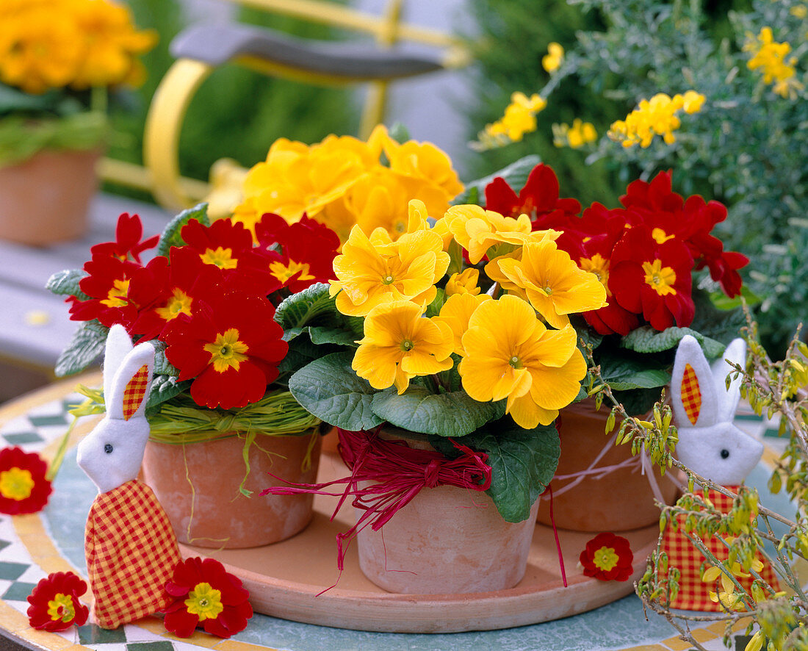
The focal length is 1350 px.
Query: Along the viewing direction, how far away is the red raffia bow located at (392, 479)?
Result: 648 mm.
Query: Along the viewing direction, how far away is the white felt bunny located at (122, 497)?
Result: 663 mm.
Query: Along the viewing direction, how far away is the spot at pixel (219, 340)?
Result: 654 mm.
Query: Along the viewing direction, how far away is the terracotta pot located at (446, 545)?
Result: 664 mm.
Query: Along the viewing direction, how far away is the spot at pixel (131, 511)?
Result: 664 mm.
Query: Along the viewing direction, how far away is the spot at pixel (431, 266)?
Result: 631 mm.
